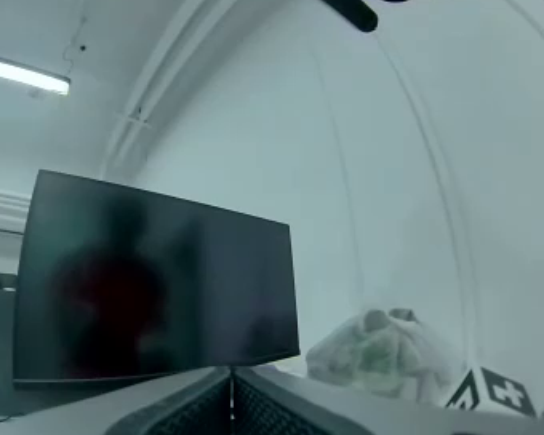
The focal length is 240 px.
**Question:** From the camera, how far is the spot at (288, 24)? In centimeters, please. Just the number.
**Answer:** 132.1

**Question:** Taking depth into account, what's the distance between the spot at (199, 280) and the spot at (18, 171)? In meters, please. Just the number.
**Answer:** 3.656

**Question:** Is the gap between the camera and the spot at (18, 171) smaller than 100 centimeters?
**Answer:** no

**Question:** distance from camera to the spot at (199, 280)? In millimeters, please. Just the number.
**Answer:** 455

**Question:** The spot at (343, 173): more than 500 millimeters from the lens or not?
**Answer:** yes

